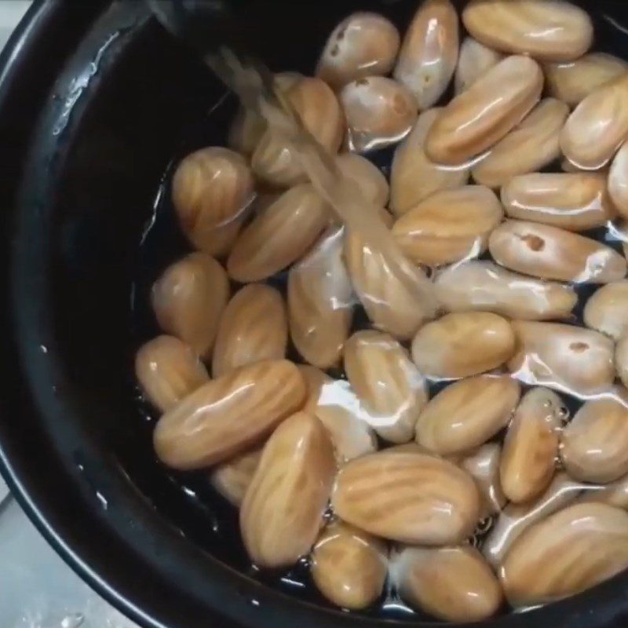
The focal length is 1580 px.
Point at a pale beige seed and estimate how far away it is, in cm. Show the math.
Location: (287, 492)
Edge pixels: (267, 566), (311, 415)
Apparent span = sqrt((311 - 267)**2 + (566 - 415)**2) = 157 px
True span ~ 3.2 cm
Depth = focal length * true span / apparent span = 1580 * 3.2 / 157 = 32.2 cm
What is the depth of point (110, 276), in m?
0.353
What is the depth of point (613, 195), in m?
0.345
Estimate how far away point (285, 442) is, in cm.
32.2
